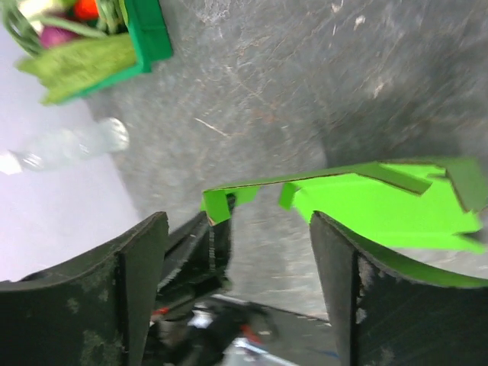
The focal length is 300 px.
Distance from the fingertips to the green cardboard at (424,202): 18.8 cm.
